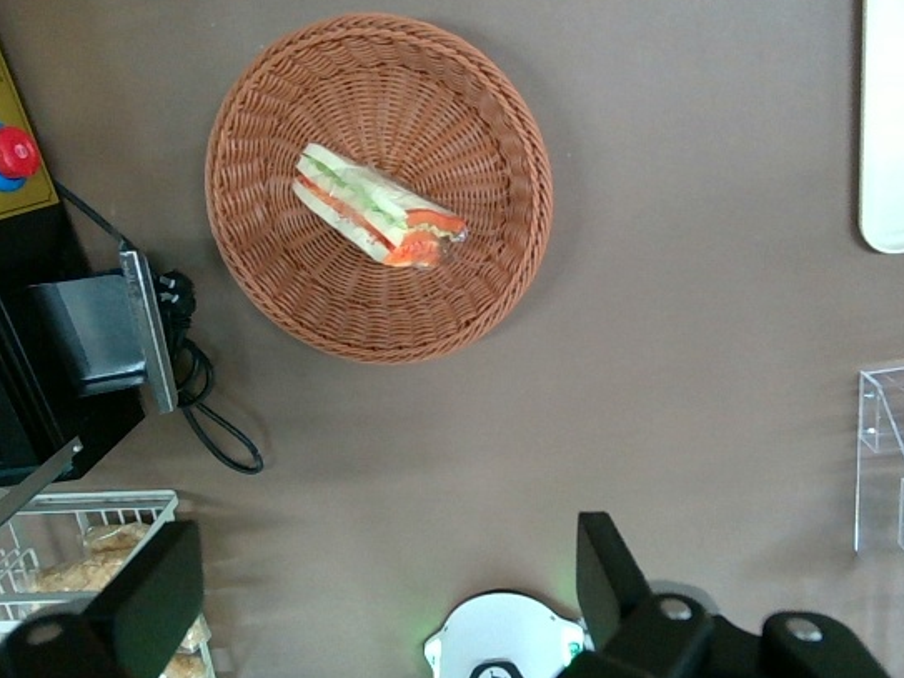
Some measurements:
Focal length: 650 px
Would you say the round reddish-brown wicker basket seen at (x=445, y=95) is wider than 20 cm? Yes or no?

yes

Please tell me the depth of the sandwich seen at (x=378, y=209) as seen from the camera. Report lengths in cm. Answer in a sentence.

The sandwich seen at (x=378, y=209) sits 48.6 cm from the camera.

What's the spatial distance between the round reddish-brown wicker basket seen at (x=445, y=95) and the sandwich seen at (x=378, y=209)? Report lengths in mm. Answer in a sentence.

A straight line from the round reddish-brown wicker basket seen at (x=445, y=95) to the sandwich seen at (x=378, y=209) would be 135 mm long.

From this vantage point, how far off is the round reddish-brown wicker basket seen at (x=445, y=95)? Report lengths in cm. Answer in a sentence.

The round reddish-brown wicker basket seen at (x=445, y=95) has a depth from the camera of 55.3 cm.

